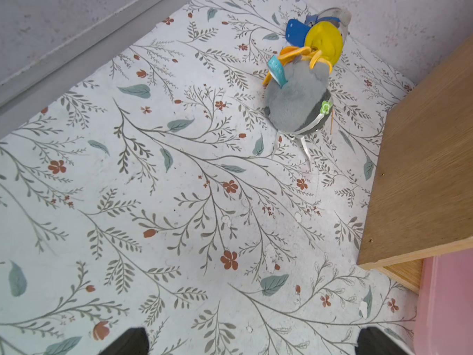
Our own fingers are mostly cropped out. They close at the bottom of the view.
The frosted pink pencil case at column 452, row 337 lies roughly 10.3 in from the fingertips.
